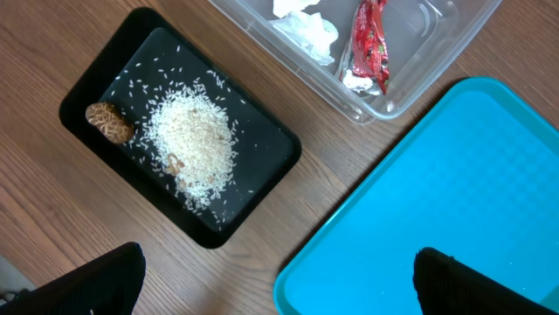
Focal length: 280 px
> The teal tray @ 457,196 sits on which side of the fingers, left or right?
right
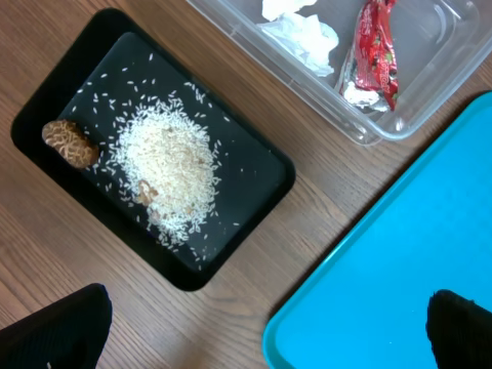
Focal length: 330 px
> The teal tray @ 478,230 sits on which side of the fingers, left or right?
right
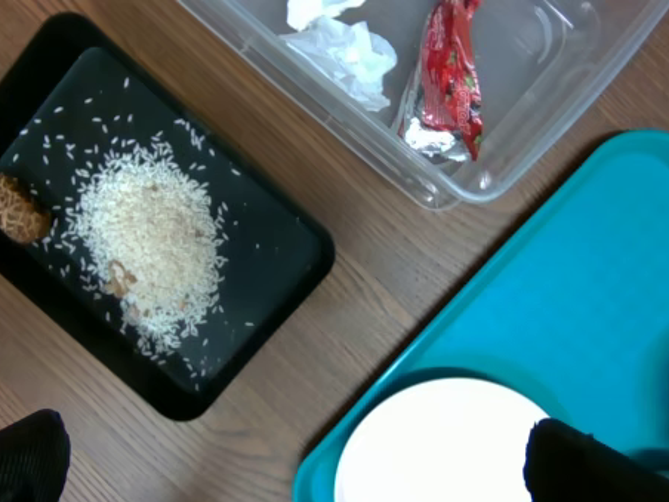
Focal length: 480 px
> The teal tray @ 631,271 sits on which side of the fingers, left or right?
right
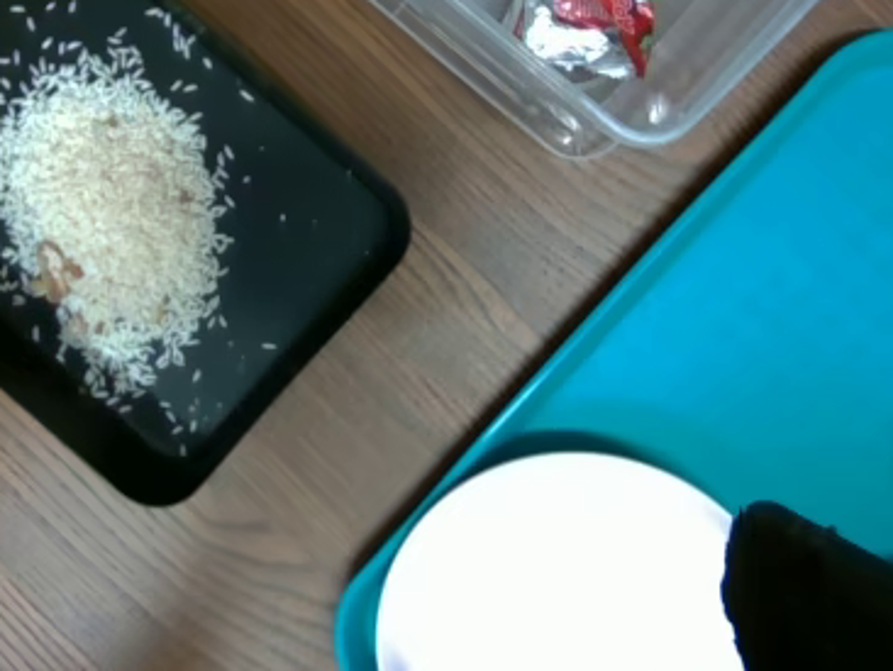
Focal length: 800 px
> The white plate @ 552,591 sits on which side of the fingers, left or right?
right
